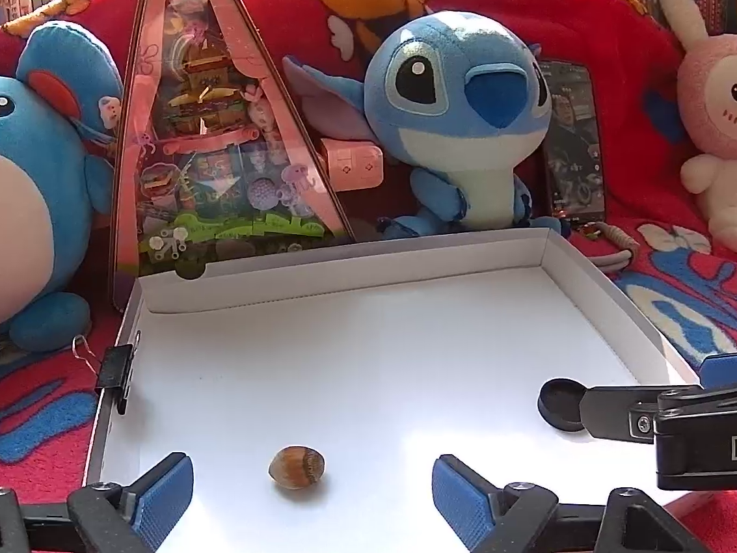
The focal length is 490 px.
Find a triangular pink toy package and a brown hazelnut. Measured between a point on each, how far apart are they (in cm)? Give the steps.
Triangular pink toy package: at (214, 128), depth: about 28.0 cm
Brown hazelnut: at (296, 466), depth: about 20.2 cm
Difference in the image plane: about 19.5 cm
Depth difference = 28.0 - 20.2 = 7.8 cm
Straight-line distance = sqrt(difference in the image plane^2 + depth difference^2) = sqrt(19.5^2 + 7.8^2) = 21.0 cm
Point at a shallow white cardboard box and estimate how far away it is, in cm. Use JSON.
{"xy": [350, 271], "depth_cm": 31.9}
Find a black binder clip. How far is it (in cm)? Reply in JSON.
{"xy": [116, 372], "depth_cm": 22.5}
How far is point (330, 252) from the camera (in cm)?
31.0
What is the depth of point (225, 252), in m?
0.32
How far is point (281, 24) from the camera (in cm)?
32.2
